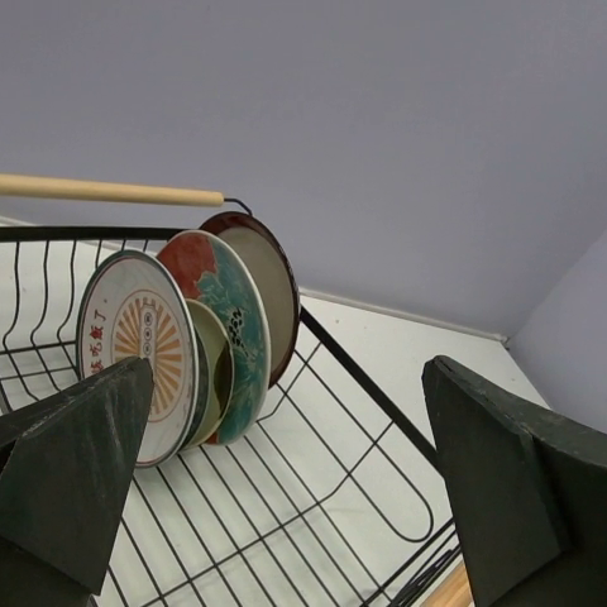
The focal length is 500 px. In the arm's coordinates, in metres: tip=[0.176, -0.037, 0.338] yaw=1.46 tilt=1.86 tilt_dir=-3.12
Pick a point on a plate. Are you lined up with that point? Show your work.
Plate: pixel (133, 312)
Going straight down, the gripper lands: below the image
Gap right in the image ~ -0.079 m
Gap up in the image ~ 0.272 m
Image right, in the arm's axes = (cos(yaw), sin(yaw)) = (cos(1.46), sin(1.46)) = (0.111, 0.994)
Image up, in the arm's axes = (-sin(yaw), cos(yaw)) = (-0.994, 0.111)
Move = gap right * image right + gap up * image up = -0.079 * (0.111, 0.994) + 0.272 * (-0.994, 0.111) = (-0.279, -0.048) m
Target = tip + move = (0.176, -0.037) + (-0.279, -0.048) = (-0.103, -0.085) m
Distance to move = sqrt((-0.279)**2 + (-0.048)**2) = 0.283 m
Lined up (within 0.02 m)? 0.283 >= 0.02, so no
